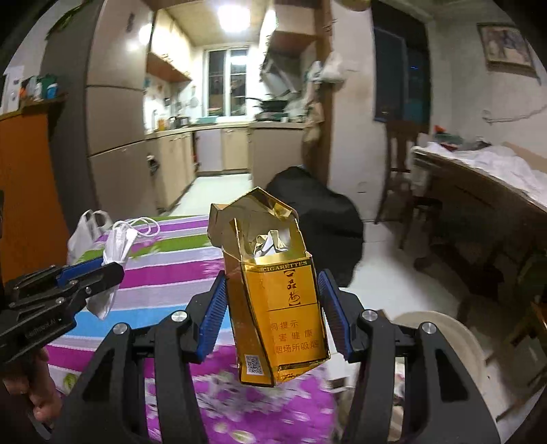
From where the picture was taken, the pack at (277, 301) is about 9.7cm away.
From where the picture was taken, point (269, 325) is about 9.5cm away.
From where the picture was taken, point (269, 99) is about 205.9cm away.
